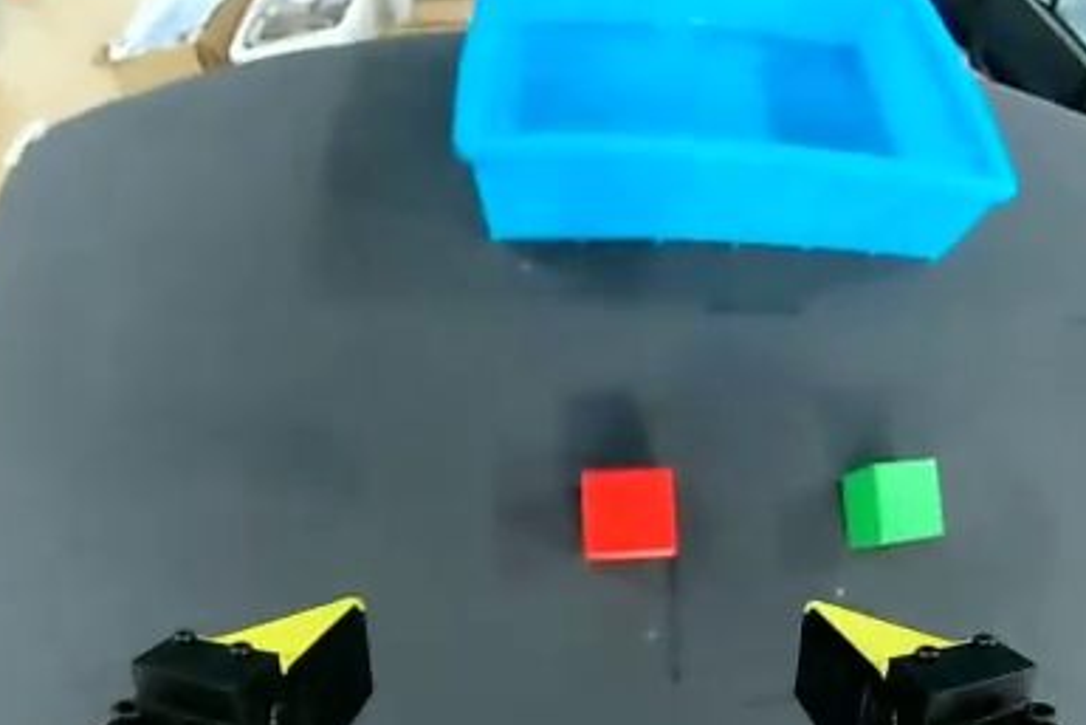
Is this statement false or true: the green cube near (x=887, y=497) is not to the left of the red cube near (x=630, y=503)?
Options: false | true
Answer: true
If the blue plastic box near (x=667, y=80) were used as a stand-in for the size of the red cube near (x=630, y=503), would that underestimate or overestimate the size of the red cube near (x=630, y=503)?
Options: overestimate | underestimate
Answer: overestimate
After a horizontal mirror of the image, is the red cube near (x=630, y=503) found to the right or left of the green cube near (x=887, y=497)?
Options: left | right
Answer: right
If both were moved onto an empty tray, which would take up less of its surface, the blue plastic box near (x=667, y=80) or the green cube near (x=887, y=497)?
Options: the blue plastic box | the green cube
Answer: the green cube
